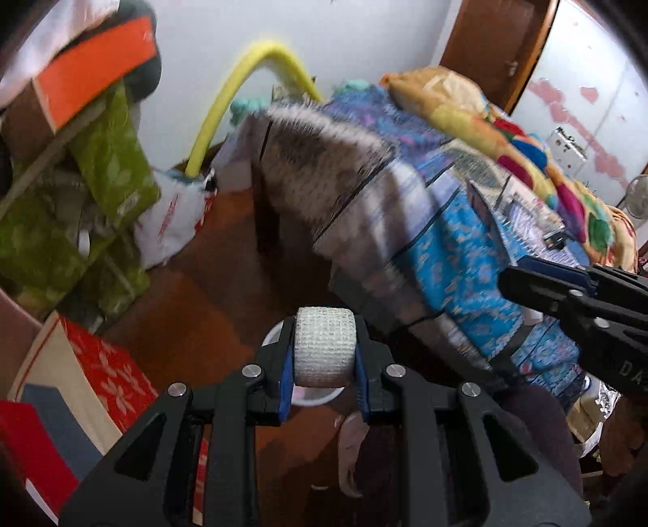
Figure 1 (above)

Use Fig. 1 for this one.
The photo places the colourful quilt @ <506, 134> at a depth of 59.8 centimeters.
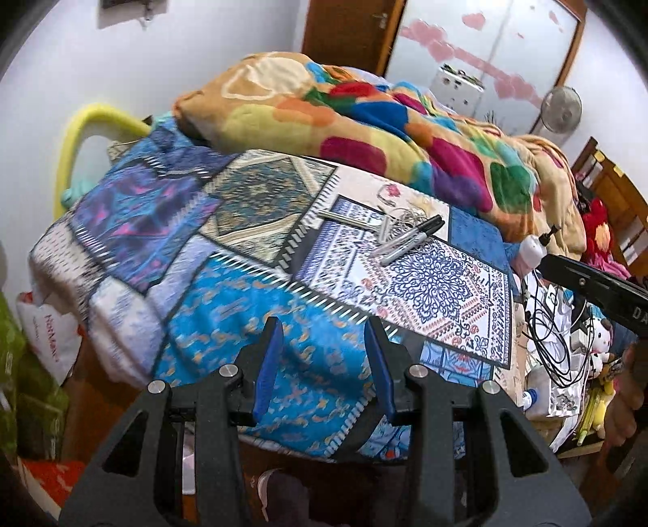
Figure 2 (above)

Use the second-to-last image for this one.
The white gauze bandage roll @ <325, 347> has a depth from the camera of 9.2 centimeters.
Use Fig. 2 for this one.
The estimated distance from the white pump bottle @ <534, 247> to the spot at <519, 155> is 31.4 centimeters.
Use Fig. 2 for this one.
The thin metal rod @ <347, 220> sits 35.4 centimeters from the camera.
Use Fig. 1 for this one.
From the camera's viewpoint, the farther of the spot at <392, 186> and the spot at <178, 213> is the spot at <178, 213>.
